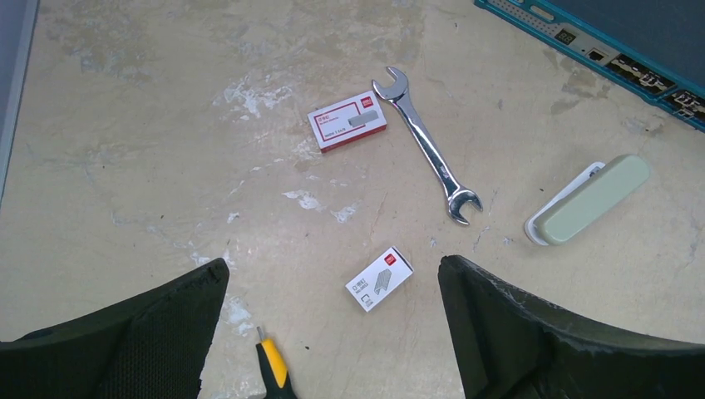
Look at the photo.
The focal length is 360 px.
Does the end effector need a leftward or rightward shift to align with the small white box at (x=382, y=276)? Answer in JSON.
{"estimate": "right"}
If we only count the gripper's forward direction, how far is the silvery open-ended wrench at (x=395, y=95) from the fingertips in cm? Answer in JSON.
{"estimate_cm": 24}
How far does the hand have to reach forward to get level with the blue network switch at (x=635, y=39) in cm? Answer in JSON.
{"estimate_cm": 25}
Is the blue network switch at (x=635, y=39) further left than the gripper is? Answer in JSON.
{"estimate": false}
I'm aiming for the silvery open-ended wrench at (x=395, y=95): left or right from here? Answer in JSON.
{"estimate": "right"}
